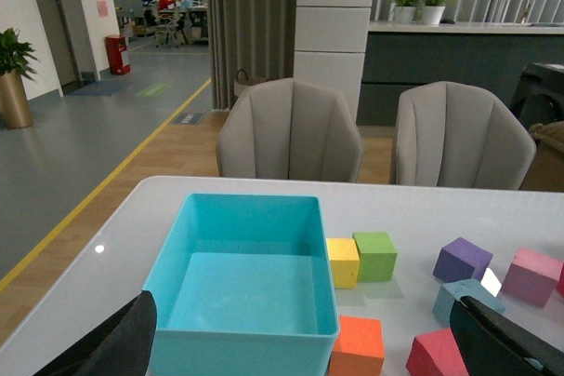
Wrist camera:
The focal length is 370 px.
With respect to the fingers, the block located at (436, 365) is located on the right.
The gripper's remaining advance to be level with the block located at (436, 365) is 202 millimetres.
